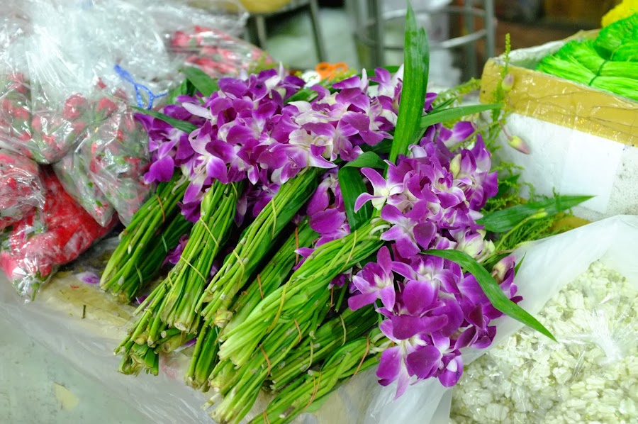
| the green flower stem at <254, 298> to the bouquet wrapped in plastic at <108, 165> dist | 26.2 centimetres |
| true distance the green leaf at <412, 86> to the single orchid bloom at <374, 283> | 21.5 centimetres |
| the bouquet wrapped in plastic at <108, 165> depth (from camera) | 91.8 centimetres |
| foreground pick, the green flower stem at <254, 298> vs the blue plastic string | the green flower stem |
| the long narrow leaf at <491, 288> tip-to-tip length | 14.8 centimetres |
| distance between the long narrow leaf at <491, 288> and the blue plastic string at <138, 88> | 54.3 centimetres |
